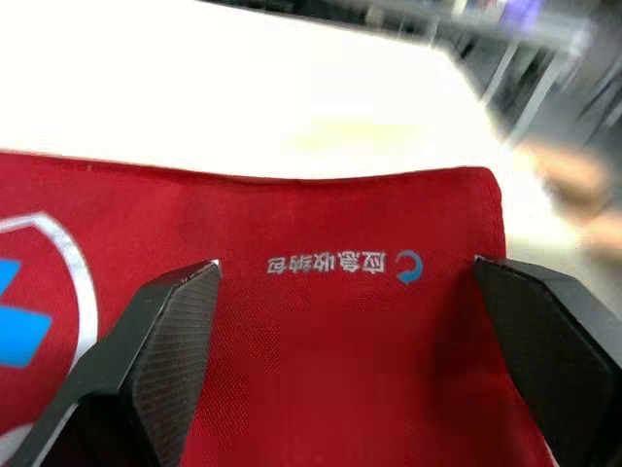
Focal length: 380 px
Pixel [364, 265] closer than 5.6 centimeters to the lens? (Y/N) N
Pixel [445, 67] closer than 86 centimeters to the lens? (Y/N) Y
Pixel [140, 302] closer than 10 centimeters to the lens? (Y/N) Y
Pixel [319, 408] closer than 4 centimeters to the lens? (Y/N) N
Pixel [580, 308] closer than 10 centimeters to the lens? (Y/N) Y
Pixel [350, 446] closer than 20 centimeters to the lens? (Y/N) Y
